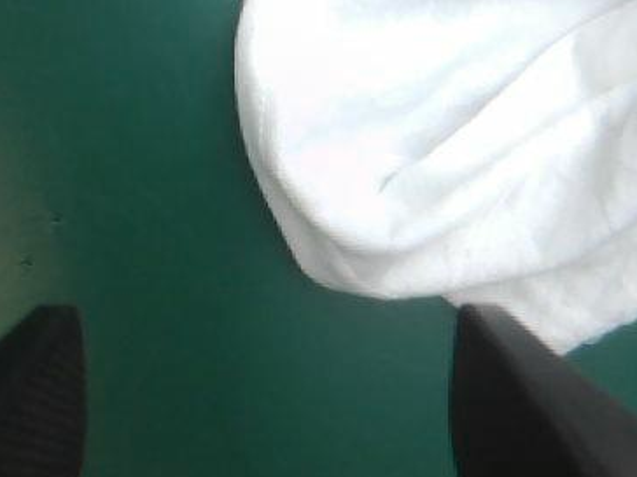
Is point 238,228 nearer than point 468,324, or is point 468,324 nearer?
point 468,324

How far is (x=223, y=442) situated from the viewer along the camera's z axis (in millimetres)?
238

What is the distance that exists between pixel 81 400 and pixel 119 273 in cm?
10.7

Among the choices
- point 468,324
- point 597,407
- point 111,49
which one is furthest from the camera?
point 111,49

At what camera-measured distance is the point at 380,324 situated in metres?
0.233

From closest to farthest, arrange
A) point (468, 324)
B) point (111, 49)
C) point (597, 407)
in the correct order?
point (597, 407)
point (468, 324)
point (111, 49)

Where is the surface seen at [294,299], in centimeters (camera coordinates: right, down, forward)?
(-0.6, 1.6, 22.9)

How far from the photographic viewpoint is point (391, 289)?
0.220 meters

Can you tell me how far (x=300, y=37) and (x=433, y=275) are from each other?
68 millimetres

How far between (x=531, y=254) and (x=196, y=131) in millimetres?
90

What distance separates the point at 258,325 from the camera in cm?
23.0

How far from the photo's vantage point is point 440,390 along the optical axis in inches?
9.40

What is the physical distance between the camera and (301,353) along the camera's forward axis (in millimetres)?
233

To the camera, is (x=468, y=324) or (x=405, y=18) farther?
(x=405, y=18)

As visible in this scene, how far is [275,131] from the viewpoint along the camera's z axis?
20.8cm

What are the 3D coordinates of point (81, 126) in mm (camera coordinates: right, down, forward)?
(-60, -28, 213)

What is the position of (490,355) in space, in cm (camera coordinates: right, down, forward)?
(2.0, 1.3, 10.5)

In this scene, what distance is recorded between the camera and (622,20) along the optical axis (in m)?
0.215

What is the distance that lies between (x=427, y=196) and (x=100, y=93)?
86 mm

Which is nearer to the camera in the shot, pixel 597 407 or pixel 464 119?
pixel 597 407

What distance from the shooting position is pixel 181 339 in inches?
9.04

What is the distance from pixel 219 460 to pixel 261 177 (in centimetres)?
7.9

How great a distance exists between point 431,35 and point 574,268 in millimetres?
70
